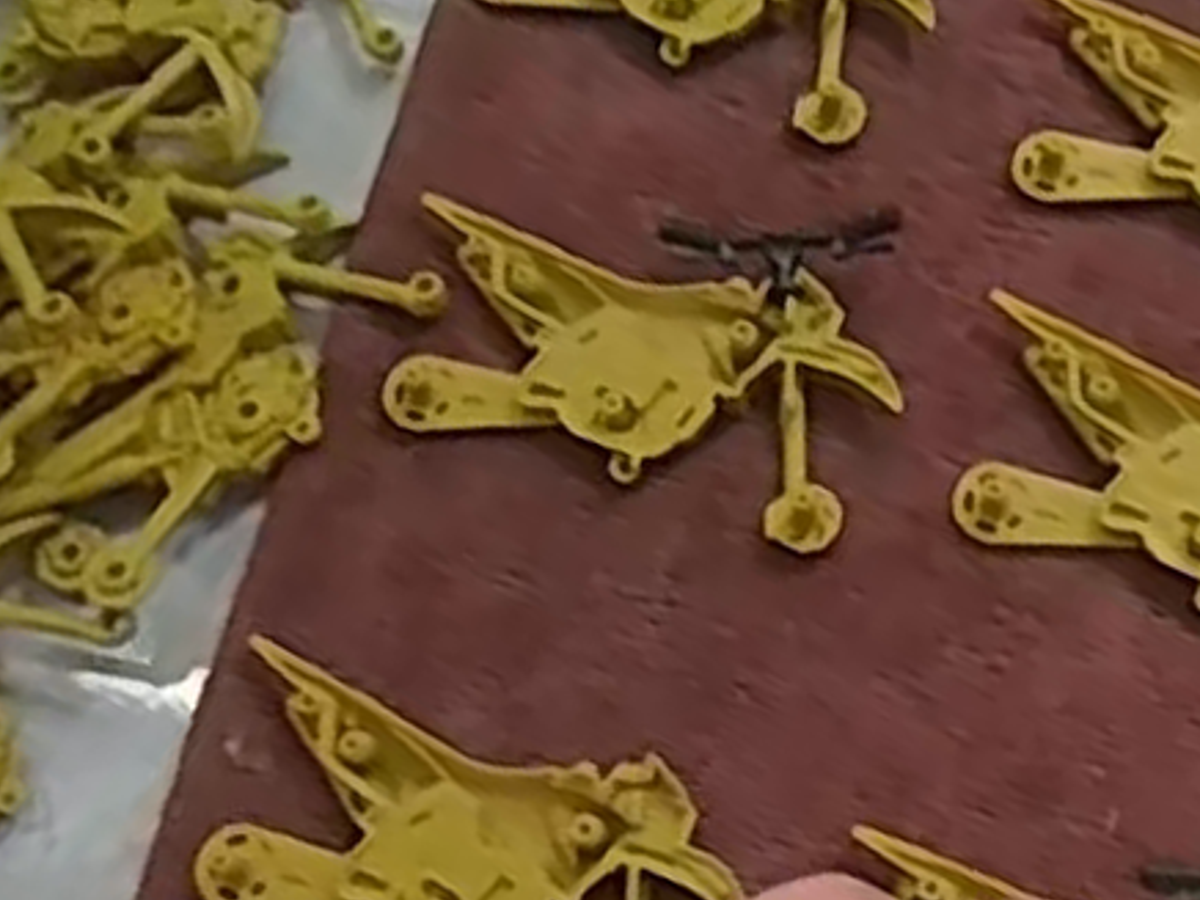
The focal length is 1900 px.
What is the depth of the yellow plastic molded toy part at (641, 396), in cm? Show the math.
Edge pixels: (456, 262), (904, 403)
True size ≈ 9.6 cm
Apparent size = √((904 − 456)² + (403 − 262)²) = 470 px
Depth = focal length × true size ÷ apparent size = 1900 × 9.6 ÷ 470 = 38.8 cm
